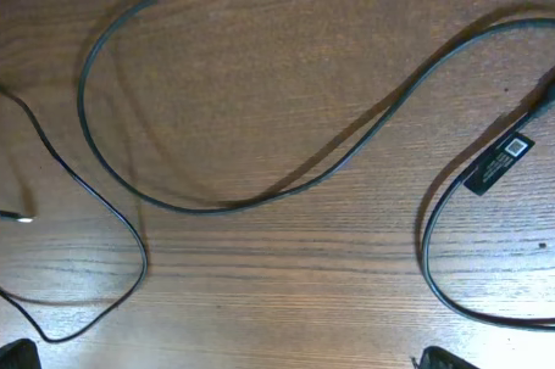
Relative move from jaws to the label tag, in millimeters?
The gripper-frame move from the fingertips to the label tag is 140 mm to the right, 13 mm up and 132 mm forward.
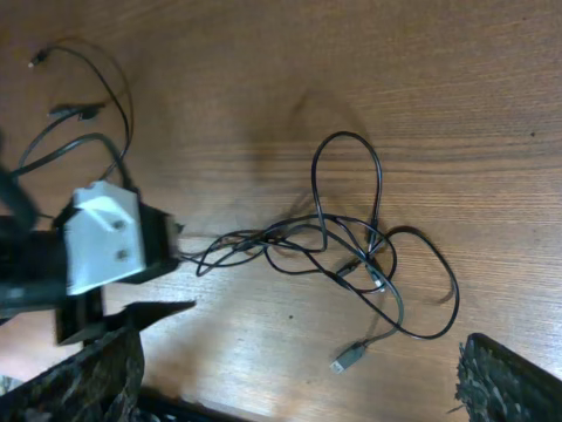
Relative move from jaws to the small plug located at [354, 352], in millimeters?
The gripper-frame move from the fingertips to the small plug located at [354, 352] is 47 mm to the right, 218 mm down and 218 mm forward.
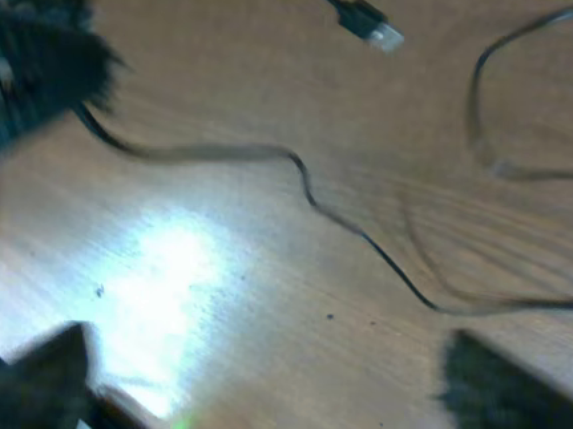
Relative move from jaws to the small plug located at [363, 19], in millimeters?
The gripper-frame move from the fingertips to the small plug located at [363, 19] is 58 mm to the right, 55 mm up and 231 mm forward.
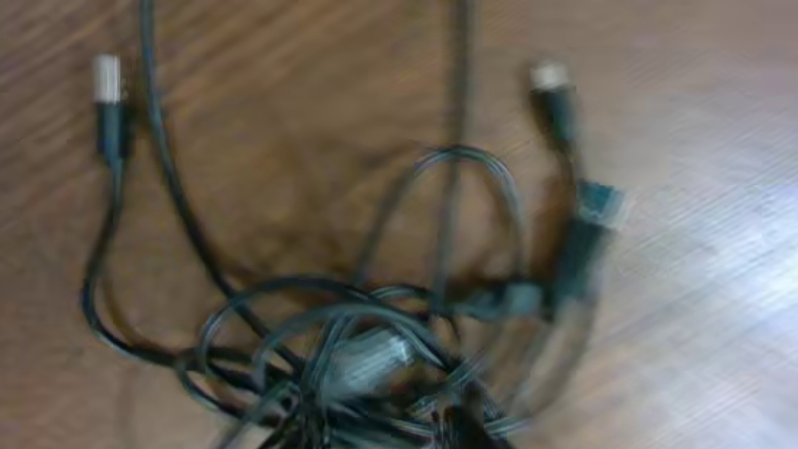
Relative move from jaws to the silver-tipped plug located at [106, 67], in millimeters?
The gripper-frame move from the fingertips to the silver-tipped plug located at [106, 67] is 89 mm to the left, 63 mm up and 86 mm forward.
